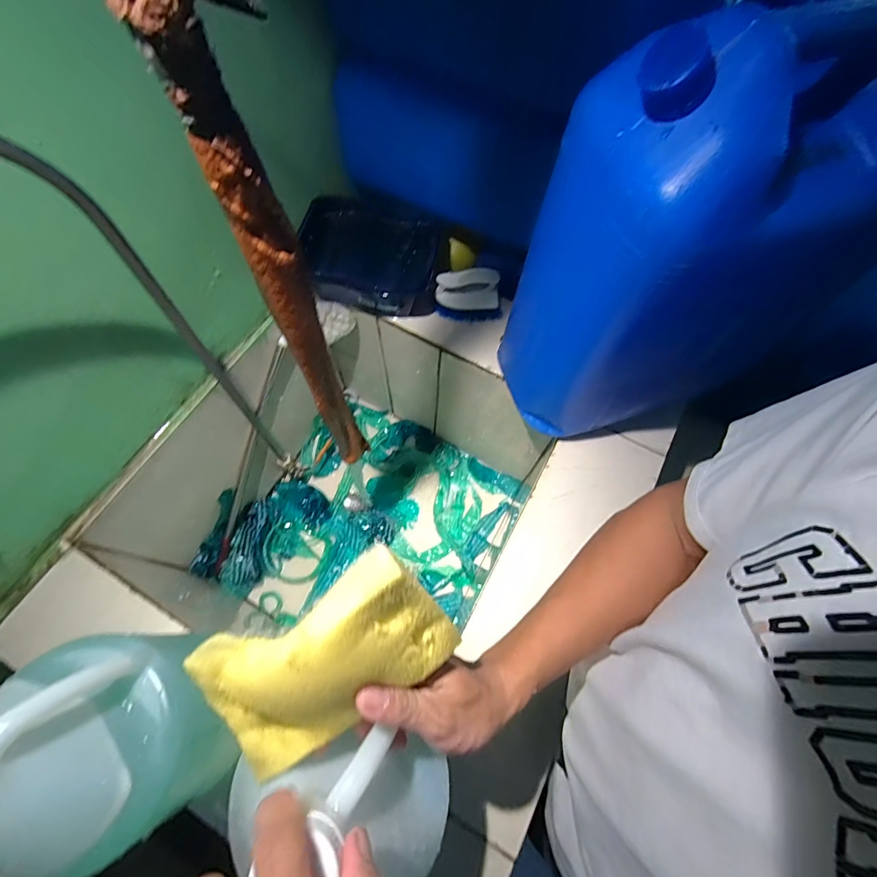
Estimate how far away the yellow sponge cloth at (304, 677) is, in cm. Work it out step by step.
Edges: (223, 721), (424, 588)
True size parallel to the image plane ≈ 13.0 cm
Size in the image = √((424 - 223)² + (721 - 588)²) = 241 px
Focal length ≈ 430 px
Distance = focal length · true size / size in the image = 430 · 13.0 / 241 = 23.2 cm
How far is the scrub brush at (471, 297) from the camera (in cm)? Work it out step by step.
Edges: (434, 293), (499, 293)
True size parallel to the image plane ≈ 9.9 cm
Size in the image = 499 - 434 = 65 px
Distance = focal length · true size / size in the image = 430 · 9.9 / 65 = 65.5 cm
